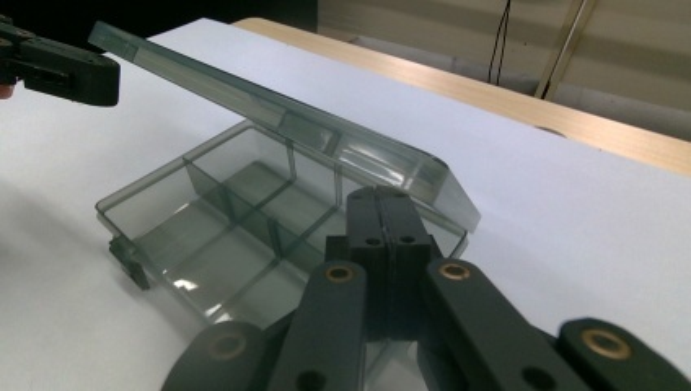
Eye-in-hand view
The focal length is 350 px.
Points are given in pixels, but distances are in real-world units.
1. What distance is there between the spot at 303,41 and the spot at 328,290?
About 56.2 centimeters.
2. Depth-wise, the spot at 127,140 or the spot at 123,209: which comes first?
The spot at 123,209.
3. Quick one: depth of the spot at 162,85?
About 41.4 centimeters.
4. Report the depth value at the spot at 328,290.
About 6.5 centimeters.
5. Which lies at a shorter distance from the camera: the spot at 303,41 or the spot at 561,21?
The spot at 303,41.
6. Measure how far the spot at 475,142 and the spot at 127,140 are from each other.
About 33.0 centimeters.
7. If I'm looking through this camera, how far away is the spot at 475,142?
About 33.4 centimeters.
